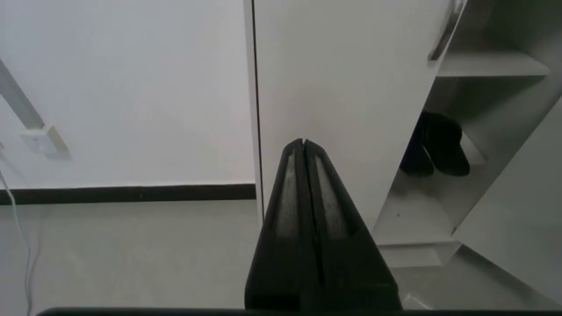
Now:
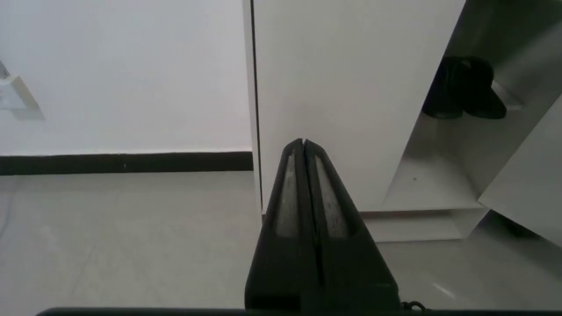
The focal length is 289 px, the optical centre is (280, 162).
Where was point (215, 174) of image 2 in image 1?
[222, 203]
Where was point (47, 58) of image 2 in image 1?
[79, 111]
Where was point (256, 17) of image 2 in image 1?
[262, 120]
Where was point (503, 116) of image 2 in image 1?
[467, 173]
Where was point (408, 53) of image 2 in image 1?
[383, 140]
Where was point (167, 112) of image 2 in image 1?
[180, 153]
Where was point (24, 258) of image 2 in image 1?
[58, 282]
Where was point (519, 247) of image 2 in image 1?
[491, 272]
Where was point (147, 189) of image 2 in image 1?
[162, 217]
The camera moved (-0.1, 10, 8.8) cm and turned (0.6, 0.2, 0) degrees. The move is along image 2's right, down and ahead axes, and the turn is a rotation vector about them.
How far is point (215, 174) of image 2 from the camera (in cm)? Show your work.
Same point in image 1: (222, 203)
Lens distortion: small
Corrected for the turn = (222, 203) rotated by (-0.6, -0.2, 0) degrees = (221, 206)
Disparity in y = 206 − 174 = 32 px
Pixels from centre = 206 − 162 = 44 px
Depth = (focal length × move down − pixels from centre × move ahead) ÷ disparity = (289 × 10 − 44 × 8.8) ÷ 32 = (2890 − 387.2) ÷ 32 = 2502.8 ÷ 32 = 78.2 cm
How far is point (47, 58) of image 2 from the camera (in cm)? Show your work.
Same point in image 1: (79, 111)
Lens distortion: small
Corrected for the turn = (79, 111) rotated by (-0.6, -0.2, 0) degrees = (78, 114)
Disparity in y = 114 − 58 = 56 px
Pixels from centre = 114 − 162 = -48 px
Depth = (focal length × move down − pixels from centre × move ahead) ÷ disparity = (289 × 10 − (-48) × 8.8) ÷ 56 = (2890 − (-422.4)) ÷ 56 = 3312.4 ÷ 56 = 59.1 cm
